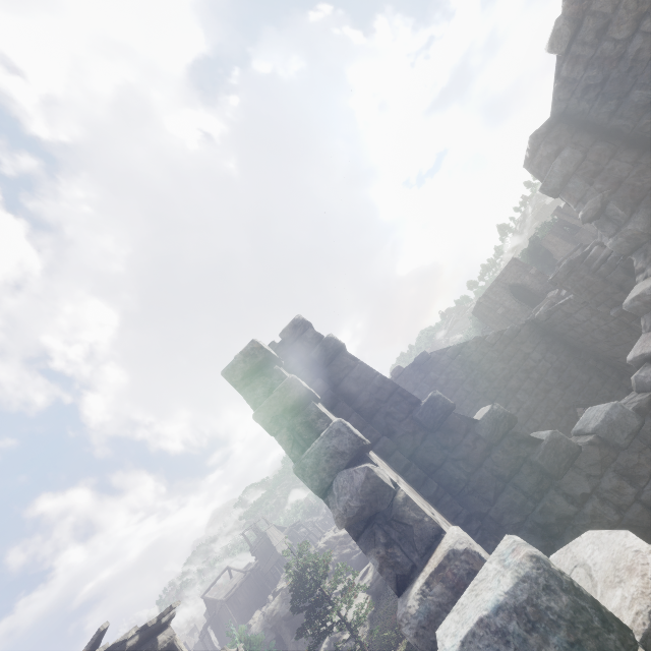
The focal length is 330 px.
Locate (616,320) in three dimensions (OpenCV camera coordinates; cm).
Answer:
(1033, -16, 1154)

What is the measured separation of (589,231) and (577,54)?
7497cm

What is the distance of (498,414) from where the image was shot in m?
5.84

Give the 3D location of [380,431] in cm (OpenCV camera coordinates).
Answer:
(106, 202, 620)

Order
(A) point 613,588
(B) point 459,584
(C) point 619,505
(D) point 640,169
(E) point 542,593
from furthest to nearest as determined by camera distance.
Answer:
(D) point 640,169, (C) point 619,505, (B) point 459,584, (A) point 613,588, (E) point 542,593

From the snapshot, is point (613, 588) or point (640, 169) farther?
point (640, 169)

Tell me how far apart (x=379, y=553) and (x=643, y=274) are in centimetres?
775

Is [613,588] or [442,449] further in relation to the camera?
[442,449]

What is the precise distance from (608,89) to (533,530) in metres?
8.76

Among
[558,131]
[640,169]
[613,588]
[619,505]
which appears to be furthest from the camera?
[558,131]

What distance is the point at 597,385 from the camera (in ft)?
45.2

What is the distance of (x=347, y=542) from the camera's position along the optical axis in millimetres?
39562

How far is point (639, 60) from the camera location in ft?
20.3

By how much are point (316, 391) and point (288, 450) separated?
2.63 meters

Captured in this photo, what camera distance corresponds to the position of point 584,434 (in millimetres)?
5746

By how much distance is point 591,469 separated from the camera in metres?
5.28

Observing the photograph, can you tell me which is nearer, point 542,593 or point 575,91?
point 542,593

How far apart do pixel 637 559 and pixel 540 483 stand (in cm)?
502

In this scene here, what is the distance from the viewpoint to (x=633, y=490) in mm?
5074

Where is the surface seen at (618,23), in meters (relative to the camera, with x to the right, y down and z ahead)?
(5.41, -5.56, 6.00)

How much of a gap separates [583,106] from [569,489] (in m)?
8.09

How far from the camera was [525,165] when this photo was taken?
8.34 m

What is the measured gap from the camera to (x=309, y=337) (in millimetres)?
7238
